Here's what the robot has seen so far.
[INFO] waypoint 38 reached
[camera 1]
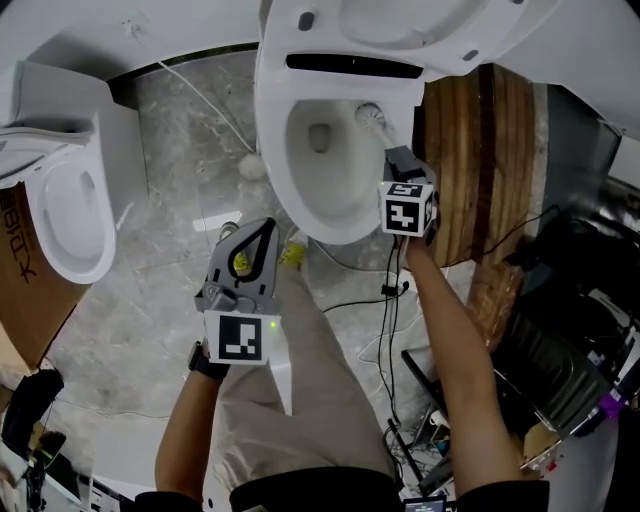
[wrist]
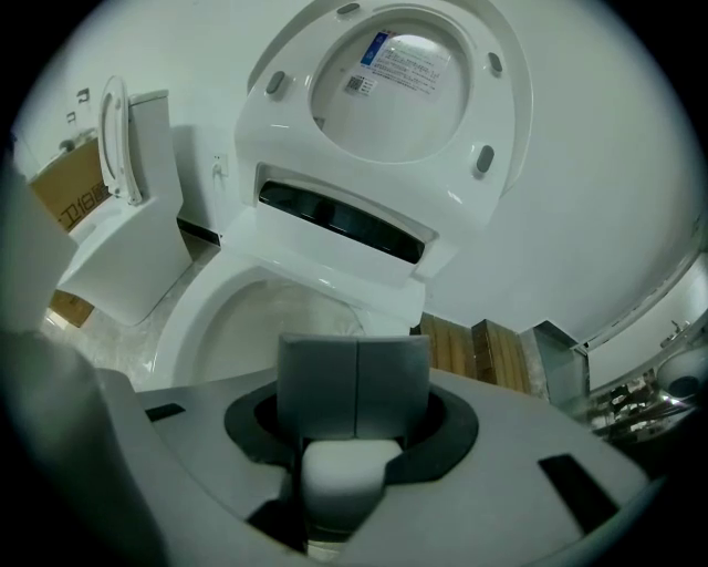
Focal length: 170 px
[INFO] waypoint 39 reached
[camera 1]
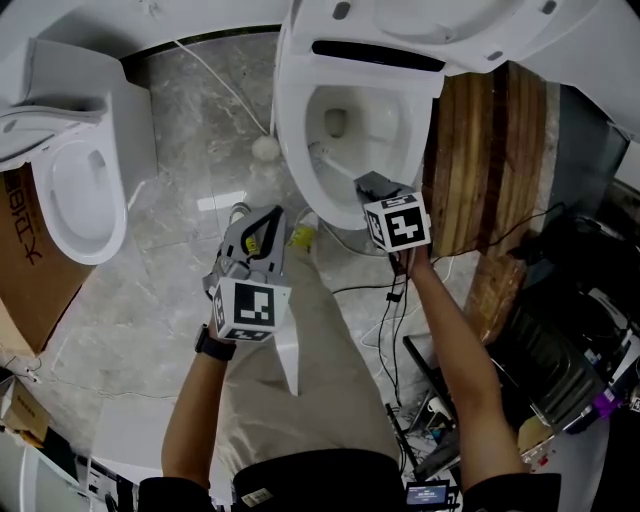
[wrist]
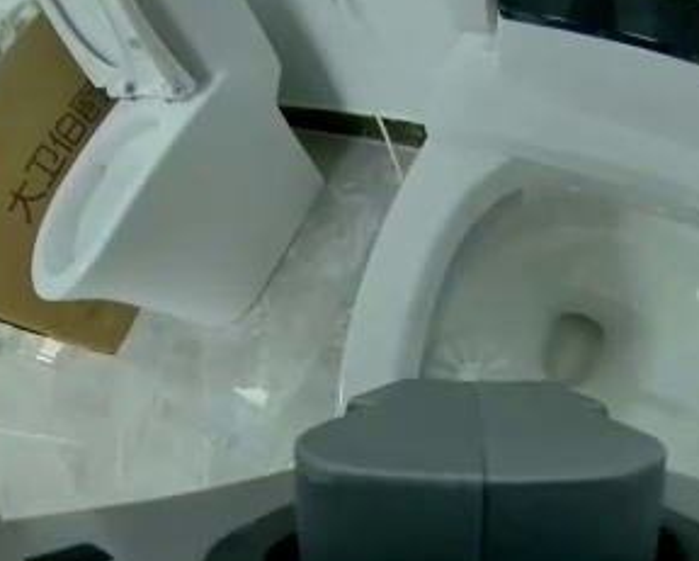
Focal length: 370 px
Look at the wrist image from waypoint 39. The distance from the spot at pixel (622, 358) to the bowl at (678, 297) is four inches.
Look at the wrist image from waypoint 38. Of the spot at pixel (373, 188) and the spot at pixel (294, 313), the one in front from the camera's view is the spot at pixel (373, 188).
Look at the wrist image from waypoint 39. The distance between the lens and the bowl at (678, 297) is eleven inches.
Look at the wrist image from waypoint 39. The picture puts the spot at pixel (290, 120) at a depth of forty-one inches.
